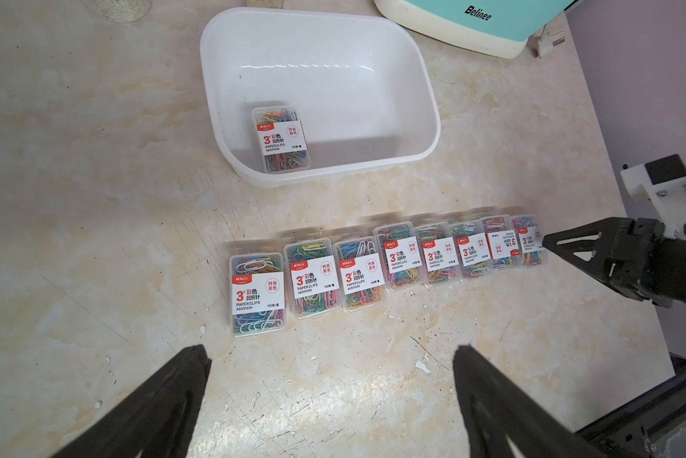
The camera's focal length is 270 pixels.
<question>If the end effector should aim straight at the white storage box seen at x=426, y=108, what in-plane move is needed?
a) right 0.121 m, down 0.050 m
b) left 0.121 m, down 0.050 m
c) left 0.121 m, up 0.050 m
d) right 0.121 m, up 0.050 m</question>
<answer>d)</answer>
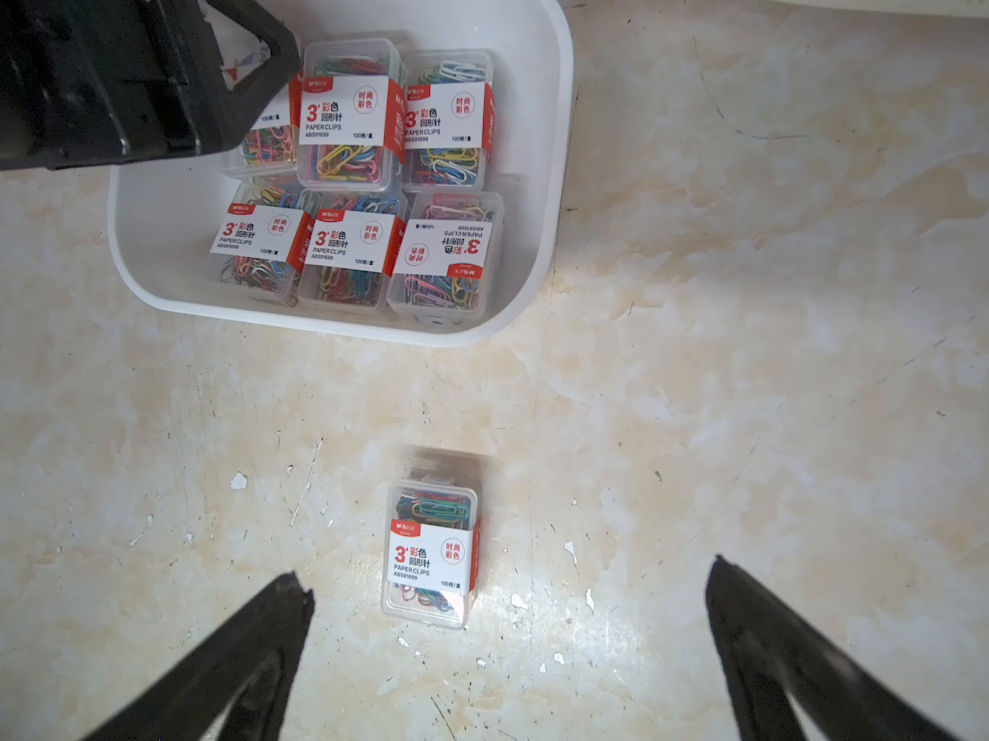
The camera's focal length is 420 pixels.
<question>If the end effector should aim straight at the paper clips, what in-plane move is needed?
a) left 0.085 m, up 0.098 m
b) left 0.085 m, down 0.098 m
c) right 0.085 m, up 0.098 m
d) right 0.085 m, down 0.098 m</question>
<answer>a)</answer>
